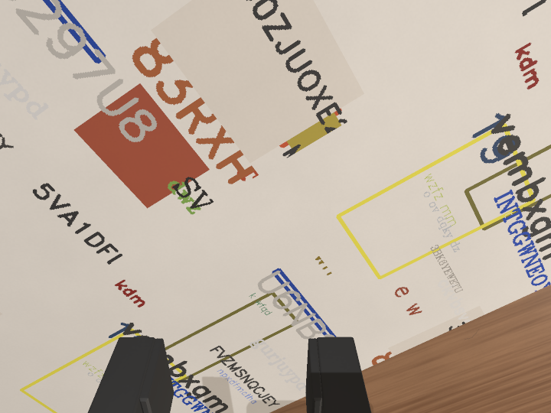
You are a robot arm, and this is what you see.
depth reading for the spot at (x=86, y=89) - 14.4 cm
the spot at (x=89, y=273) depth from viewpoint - 18.1 cm
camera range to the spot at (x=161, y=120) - 15.1 cm
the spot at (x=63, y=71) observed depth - 14.1 cm
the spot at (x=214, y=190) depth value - 16.5 cm
